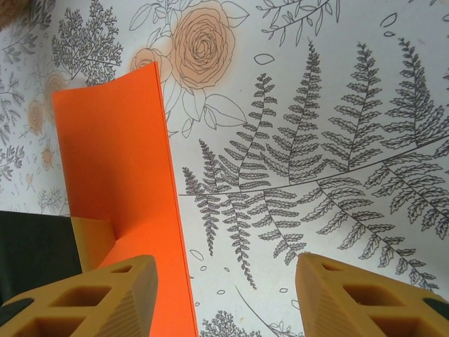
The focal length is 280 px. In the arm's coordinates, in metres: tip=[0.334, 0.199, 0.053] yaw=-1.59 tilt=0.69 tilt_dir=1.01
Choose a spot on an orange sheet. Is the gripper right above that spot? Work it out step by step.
Orange sheet: at (111, 126)
Spot straight below the gripper: (276, 234)
Offset right in the picture ≈ -0.115 m
Offset up in the picture ≈ 0.050 m
Picture right, in the arm's axes = (cos(yaw), sin(yaw)) = (cos(-1.59), sin(-1.59)) = (-0.019, -1.000)
Picture up, in the arm's axes = (-sin(yaw), cos(yaw)) = (1.000, -0.019)
Move = offset right * picture right + offset up * picture up = -0.115 * (-0.019, -1.000) + 0.050 * (1.000, -0.019) = (0.052, 0.114) m
Goal = tip + move = (0.334, 0.199) + (0.052, 0.114) = (0.386, 0.313) m
Distance to move = sqrt(0.052^2 + 0.114^2) = 0.125 m
Lined up (within 0.02 m)? 0.125 >= 0.02, so no
